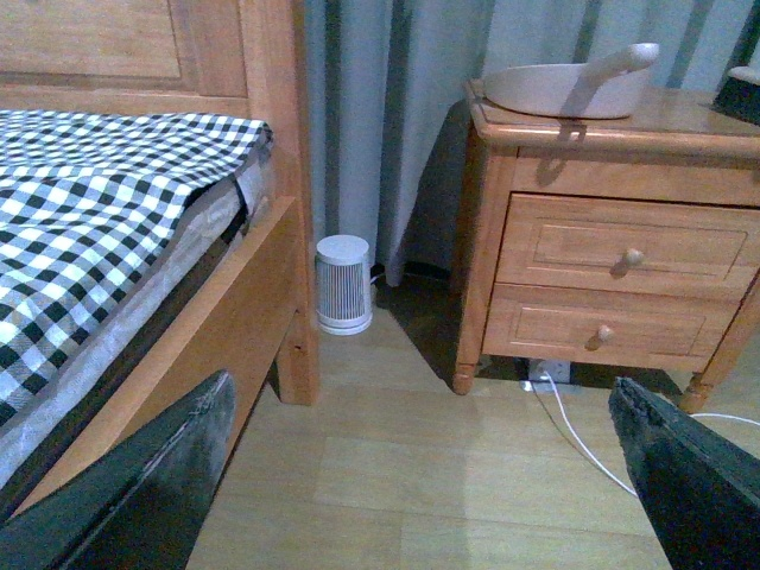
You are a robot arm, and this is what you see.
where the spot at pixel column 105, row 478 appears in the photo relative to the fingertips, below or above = below
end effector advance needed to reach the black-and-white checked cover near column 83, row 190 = 10.7 in
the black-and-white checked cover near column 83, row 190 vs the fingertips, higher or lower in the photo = higher
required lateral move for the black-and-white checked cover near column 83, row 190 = left
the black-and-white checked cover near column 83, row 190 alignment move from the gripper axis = left by 9.2 in / down by 1.7 in
